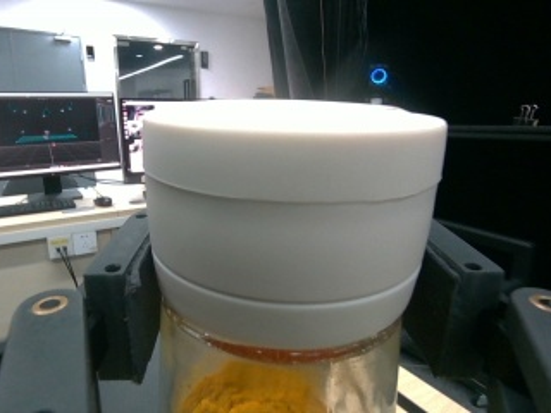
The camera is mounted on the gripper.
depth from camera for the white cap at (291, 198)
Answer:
0.057 m.
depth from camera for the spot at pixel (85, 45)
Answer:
2.990 m.
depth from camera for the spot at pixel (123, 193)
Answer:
1.702 m.
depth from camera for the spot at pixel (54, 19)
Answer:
2.864 m.
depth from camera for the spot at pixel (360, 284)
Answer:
0.065 m.
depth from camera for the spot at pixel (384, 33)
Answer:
1.486 m.
